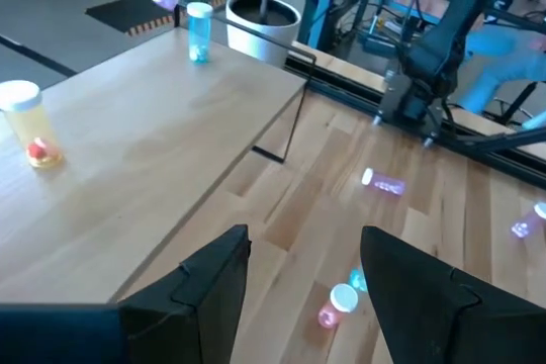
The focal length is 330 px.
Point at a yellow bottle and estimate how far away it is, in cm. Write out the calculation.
Position in the image: (17, 97)
Edges: (9, 81), (51, 165)
Apparent size = √((51 − 9)² + (165 − 81)²) = 94 px
True size ≈ 6.5 cm
Depth = focal length × true size ÷ apparent size = 330 × 6.5 ÷ 94 = 22.8 cm
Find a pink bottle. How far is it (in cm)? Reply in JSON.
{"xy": [341, 304], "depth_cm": 31.8}
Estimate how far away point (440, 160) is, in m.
0.61
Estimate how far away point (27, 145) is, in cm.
24.0
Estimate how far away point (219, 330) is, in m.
0.07
